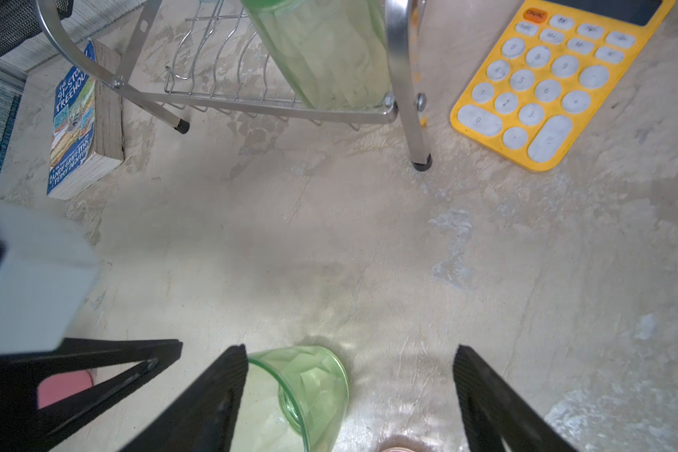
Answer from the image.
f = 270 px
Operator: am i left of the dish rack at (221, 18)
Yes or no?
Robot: no
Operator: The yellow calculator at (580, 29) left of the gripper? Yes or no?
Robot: no
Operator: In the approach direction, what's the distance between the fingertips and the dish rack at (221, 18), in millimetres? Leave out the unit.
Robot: 386
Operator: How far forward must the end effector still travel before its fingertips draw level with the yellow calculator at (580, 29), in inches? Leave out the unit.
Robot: 6.6
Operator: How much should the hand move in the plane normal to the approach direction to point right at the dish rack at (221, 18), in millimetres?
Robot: 174 to the left; 150 up
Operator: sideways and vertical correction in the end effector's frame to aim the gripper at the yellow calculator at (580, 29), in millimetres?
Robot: 172 to the right; 113 up
